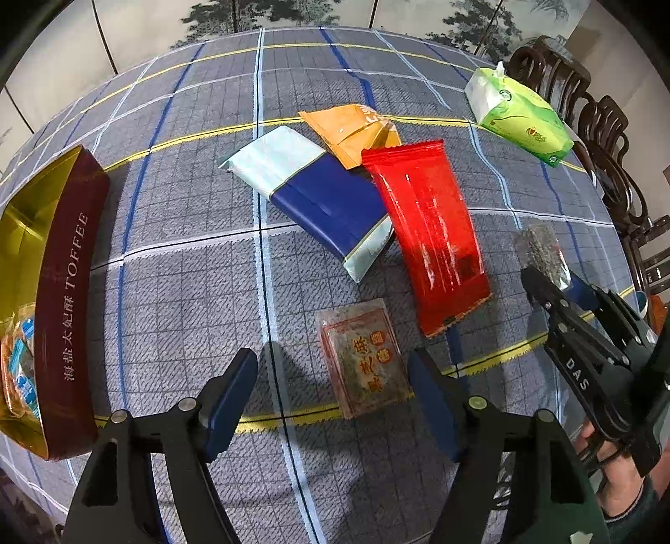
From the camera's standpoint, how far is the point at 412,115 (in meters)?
0.204

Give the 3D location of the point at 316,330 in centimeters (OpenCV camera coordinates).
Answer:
(-1.0, 2.5, 13.7)

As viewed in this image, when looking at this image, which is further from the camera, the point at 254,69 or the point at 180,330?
the point at 254,69

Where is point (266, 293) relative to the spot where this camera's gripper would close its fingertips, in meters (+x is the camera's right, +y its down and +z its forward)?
(-0.038, -0.030, 0.010)

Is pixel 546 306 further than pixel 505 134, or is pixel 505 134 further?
pixel 505 134

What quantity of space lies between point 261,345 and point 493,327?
0.481 feet

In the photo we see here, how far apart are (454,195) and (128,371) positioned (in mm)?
227

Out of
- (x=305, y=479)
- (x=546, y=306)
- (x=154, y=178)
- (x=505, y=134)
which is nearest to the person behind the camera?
(x=305, y=479)

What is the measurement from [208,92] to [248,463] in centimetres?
32.9

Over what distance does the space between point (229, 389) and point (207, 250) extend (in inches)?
3.72

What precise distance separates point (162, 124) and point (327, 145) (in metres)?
0.179

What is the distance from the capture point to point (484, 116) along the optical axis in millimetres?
203

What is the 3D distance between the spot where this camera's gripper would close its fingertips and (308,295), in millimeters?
34

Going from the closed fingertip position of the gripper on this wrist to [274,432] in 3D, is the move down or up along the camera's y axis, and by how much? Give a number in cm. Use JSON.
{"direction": "down", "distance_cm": 4.4}

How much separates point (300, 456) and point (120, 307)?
14.4 cm

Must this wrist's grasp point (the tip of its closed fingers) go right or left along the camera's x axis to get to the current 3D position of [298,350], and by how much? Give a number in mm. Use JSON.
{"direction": "left", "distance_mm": 18}

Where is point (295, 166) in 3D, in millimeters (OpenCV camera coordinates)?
(-24, -75, 150)

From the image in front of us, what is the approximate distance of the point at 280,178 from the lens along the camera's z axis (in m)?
0.146

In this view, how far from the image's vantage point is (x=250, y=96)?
7.60 inches

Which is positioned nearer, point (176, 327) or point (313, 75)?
point (176, 327)

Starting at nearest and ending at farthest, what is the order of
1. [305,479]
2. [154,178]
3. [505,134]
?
[305,479] → [154,178] → [505,134]

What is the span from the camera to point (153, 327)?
0.411 feet

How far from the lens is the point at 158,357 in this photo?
0.395ft

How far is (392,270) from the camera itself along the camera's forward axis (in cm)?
15.2

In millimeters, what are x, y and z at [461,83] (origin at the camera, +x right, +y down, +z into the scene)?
(190, -299, 260)

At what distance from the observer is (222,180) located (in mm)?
160

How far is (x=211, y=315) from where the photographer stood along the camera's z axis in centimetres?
13.3
